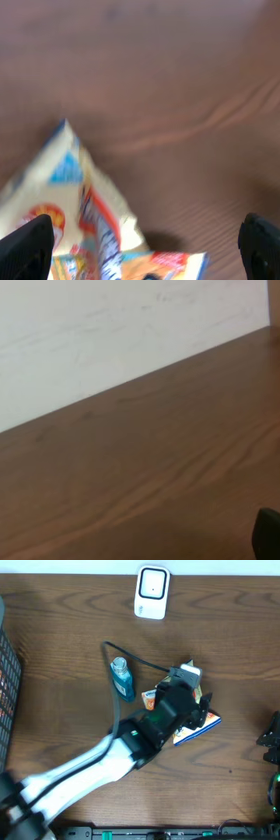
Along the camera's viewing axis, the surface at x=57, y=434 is 0.506m out.
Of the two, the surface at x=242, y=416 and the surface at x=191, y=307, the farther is the surface at x=191, y=307.
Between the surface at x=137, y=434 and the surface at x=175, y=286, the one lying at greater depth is the surface at x=175, y=286.
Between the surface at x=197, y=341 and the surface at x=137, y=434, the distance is 0.283m.
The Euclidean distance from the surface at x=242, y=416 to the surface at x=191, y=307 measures 0.273m.
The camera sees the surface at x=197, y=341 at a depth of 0.638m.
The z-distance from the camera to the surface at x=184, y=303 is 0.594m.
